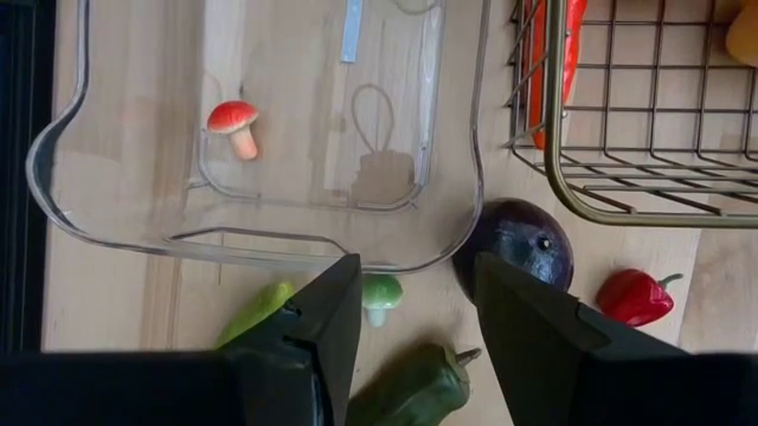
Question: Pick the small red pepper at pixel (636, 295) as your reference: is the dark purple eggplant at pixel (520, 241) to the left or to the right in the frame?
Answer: Left

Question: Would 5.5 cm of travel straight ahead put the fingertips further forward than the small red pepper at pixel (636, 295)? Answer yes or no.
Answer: No

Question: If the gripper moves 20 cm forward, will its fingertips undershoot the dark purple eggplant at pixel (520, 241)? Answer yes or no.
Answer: No

